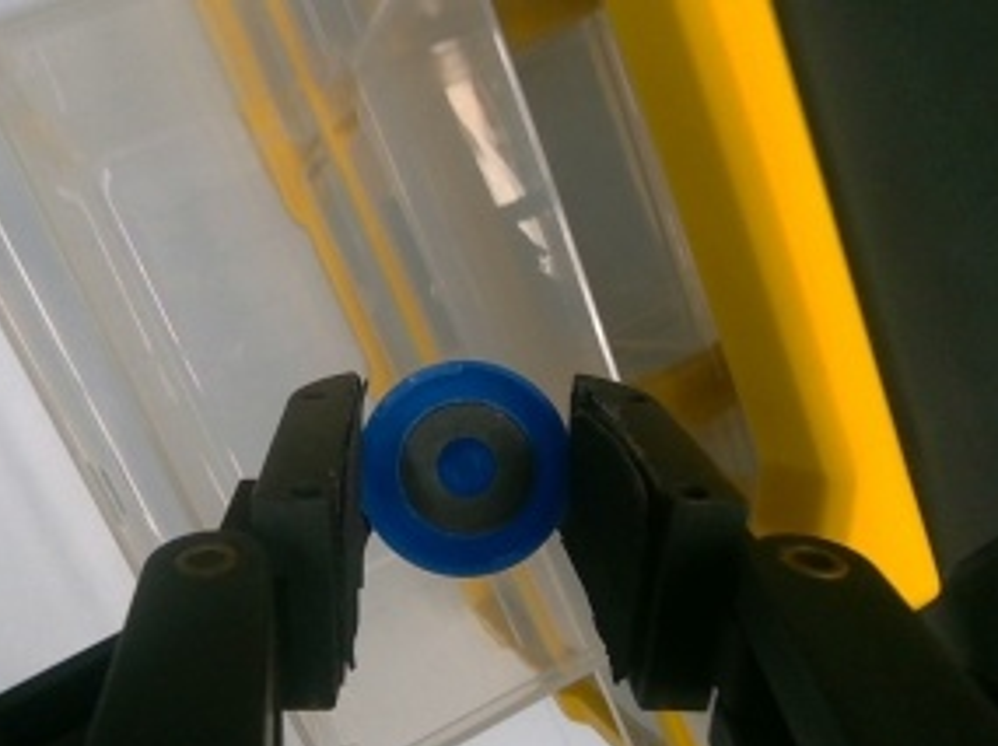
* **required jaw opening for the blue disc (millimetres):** 24
